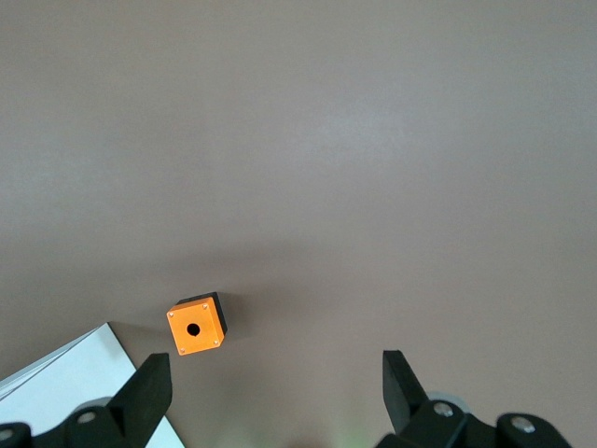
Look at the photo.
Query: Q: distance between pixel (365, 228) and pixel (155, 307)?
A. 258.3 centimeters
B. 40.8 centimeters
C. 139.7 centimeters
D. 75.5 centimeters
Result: B.
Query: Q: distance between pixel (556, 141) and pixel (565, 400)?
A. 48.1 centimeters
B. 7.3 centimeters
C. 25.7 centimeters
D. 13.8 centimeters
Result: A.
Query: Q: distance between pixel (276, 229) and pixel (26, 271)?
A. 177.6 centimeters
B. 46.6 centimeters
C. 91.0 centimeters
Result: B.
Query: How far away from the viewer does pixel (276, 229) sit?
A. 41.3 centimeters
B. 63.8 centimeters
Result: B.
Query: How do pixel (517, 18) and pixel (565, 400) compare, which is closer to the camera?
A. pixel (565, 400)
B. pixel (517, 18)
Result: B.
